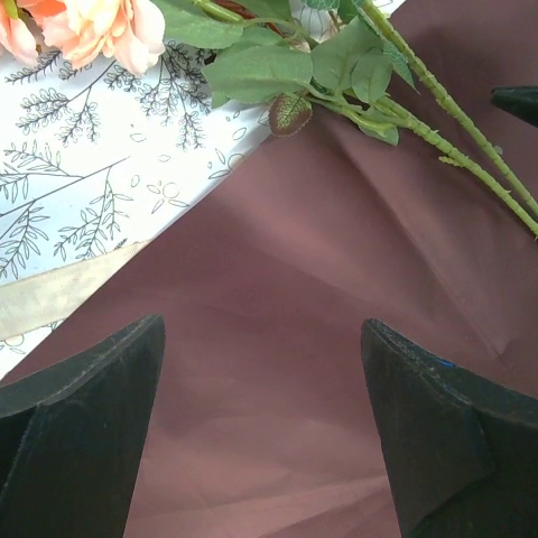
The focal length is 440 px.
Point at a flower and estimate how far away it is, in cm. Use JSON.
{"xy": [120, 28], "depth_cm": 14.7}
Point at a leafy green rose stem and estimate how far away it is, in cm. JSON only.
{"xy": [434, 89], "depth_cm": 22.7}
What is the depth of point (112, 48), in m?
0.16
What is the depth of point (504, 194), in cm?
27.1
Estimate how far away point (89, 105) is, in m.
0.20
